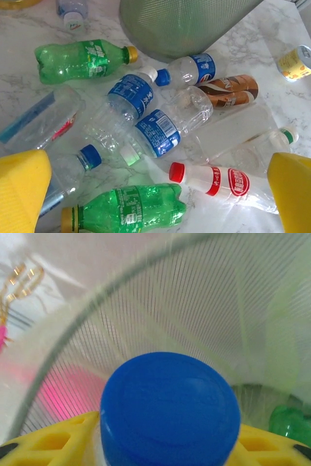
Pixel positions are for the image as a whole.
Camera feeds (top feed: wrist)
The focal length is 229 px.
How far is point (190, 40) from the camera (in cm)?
40.1
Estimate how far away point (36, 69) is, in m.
0.370
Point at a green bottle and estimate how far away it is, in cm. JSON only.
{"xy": [125, 207], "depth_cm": 28.2}
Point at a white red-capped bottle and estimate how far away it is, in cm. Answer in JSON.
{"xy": [216, 179], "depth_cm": 35.8}
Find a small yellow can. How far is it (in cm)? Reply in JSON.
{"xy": [299, 63], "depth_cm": 55.0}
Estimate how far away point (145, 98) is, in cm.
35.7
